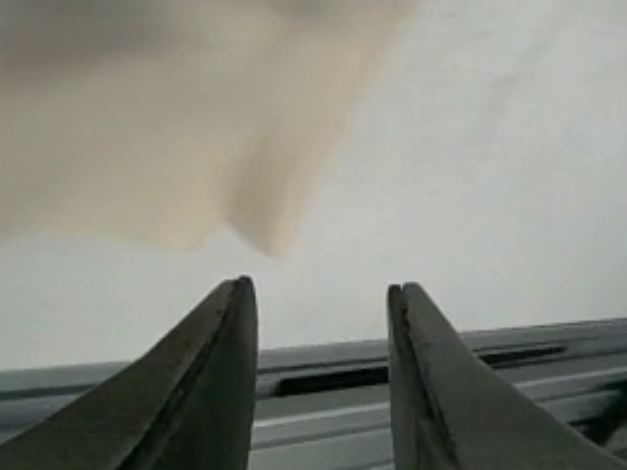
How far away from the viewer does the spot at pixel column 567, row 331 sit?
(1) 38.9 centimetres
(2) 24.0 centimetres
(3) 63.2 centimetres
(1)
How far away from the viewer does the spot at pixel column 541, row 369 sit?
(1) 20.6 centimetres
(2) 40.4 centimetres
(2)
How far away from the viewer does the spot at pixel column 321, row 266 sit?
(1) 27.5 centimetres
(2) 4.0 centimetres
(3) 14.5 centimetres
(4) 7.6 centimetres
(1)
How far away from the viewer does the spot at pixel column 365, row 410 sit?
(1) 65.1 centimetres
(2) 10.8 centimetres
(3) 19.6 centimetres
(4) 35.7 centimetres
(4)
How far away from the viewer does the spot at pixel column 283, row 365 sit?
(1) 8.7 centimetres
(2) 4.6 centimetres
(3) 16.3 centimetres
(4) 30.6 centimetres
(4)
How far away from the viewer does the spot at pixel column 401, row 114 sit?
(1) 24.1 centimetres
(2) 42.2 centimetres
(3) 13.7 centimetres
(1)
